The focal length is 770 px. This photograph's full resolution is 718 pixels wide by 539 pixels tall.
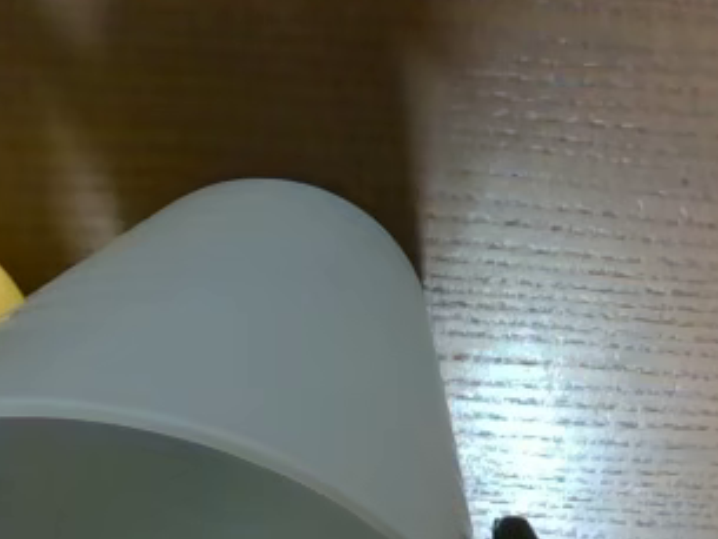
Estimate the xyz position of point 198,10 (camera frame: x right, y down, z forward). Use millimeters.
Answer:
(-26, -43, 131)

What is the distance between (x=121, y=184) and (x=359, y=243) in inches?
1.88

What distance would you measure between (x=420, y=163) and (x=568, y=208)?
29mm

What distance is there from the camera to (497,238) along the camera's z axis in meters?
0.14

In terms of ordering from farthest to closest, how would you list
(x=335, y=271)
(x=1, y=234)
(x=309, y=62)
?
(x=1, y=234), (x=309, y=62), (x=335, y=271)

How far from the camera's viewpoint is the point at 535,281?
5.78 inches

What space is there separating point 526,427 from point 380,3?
0.09 m

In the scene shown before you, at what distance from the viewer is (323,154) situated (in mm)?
140

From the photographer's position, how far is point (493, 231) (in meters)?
0.14

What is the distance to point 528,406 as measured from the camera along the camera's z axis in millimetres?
160

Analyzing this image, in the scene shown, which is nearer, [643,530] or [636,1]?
[636,1]

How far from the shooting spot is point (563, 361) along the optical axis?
0.15 meters

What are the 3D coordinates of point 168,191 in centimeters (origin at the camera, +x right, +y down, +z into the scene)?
(-3.4, -1.4, 14.6)

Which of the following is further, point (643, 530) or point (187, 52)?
point (643, 530)

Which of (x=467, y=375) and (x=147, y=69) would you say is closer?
(x=147, y=69)

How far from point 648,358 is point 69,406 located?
0.12 metres

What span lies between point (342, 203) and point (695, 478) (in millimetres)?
101

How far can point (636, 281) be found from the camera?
0.14m

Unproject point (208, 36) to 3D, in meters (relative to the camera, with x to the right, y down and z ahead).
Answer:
(-0.025, -0.039, 0.133)

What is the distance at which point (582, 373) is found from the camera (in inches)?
6.09

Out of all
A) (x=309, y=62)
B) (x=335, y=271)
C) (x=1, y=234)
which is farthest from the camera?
(x=1, y=234)

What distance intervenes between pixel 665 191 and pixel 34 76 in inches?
4.45

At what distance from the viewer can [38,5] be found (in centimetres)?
13.4
